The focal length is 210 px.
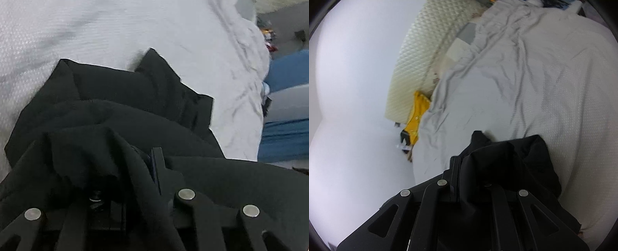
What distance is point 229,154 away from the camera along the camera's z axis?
0.714 m

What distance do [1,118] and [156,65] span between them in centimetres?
28.6

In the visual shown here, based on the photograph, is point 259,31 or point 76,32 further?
point 259,31

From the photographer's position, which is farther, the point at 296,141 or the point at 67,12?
the point at 296,141

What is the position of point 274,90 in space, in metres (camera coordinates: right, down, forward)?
(0.926, -0.243, 1.428)

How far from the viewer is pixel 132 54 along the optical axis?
1.383 ft

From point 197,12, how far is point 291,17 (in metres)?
1.131

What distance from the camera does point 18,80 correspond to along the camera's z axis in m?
0.247

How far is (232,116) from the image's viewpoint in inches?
29.74

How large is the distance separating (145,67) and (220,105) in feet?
1.301

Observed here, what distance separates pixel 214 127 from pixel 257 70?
571 mm

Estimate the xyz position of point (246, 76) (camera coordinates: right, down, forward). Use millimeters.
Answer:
(411, -205, 862)

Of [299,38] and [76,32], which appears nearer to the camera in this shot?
[76,32]

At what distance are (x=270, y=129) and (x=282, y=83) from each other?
0.898 m

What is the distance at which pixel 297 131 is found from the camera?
186.5 centimetres

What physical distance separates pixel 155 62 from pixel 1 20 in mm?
286

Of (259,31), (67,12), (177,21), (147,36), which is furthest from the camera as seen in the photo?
(259,31)

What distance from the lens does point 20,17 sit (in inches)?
9.52

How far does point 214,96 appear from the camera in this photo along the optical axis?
67.0 cm

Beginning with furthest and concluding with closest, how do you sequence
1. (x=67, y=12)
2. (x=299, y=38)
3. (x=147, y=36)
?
1. (x=299, y=38)
2. (x=147, y=36)
3. (x=67, y=12)

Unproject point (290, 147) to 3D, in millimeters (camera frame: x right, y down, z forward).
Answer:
(1442, 273, 1905)

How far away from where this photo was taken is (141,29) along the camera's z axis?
44.5 cm

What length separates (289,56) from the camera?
1040mm
